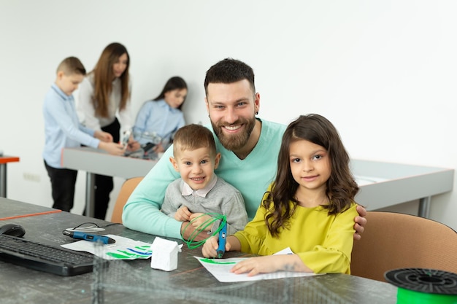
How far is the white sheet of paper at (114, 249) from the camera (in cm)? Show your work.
Edges: (61, 245), (151, 247)
Physical span across the view ~ 24.8 cm
Apparent span = sqrt((151 - 61)**2 + (247 - 245)**2) = 90 px
Focal length ~ 620 px
Depth = focal length * physical span / apparent span = 620 * 24.8 / 90 = 170.8 cm
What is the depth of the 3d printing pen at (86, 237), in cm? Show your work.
Edges: (63, 232), (115, 241)
Physical span across the view ~ 15.5 cm
Apparent span = sqrt((115 - 63)**2 + (241 - 232)**2) = 53 px
Depth = focal length * physical span / apparent span = 620 * 15.5 / 53 = 181.3 cm
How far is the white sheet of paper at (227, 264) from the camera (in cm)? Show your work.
Edges: (208, 272), (321, 274)
Physical span across the view ~ 27.6 cm
Apparent span = sqrt((321 - 208)**2 + (274 - 272)**2) = 113 px
Depth = focal length * physical span / apparent span = 620 * 27.6 / 113 = 151.4 cm
